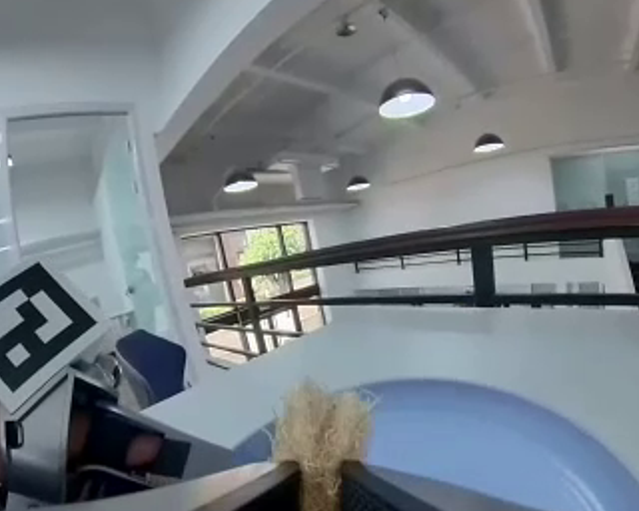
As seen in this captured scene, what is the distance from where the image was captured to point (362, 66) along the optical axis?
4357mm

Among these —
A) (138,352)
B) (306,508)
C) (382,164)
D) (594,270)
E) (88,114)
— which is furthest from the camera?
(382,164)

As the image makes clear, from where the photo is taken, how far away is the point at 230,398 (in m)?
0.53

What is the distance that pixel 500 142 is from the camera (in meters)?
4.71

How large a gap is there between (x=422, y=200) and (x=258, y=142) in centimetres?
377.0

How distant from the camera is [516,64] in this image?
4342 millimetres

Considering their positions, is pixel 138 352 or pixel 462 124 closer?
pixel 138 352

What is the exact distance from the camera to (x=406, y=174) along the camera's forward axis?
680.0 centimetres

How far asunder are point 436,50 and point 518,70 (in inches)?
69.52

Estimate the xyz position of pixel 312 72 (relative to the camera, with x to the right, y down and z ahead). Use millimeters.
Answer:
(-112, -2730, 4307)

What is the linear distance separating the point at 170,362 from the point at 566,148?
22.389ft

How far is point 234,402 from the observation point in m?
0.51

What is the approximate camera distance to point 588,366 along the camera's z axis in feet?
1.19

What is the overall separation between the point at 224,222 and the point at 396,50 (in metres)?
4.19

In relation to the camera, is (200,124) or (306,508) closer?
(306,508)

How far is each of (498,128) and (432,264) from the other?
3.21 m

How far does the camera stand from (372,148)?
23.449 feet

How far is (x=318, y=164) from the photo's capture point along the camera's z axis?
5734 millimetres

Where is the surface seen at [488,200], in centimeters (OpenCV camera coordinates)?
(350.2, -125.0, 589.8)

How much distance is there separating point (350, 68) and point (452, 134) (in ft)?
9.24

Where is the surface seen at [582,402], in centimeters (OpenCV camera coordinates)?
(35.1, 17.8, 28.8)

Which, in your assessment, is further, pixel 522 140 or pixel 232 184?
pixel 522 140

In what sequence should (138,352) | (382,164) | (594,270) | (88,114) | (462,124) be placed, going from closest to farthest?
(138,352)
(88,114)
(594,270)
(462,124)
(382,164)
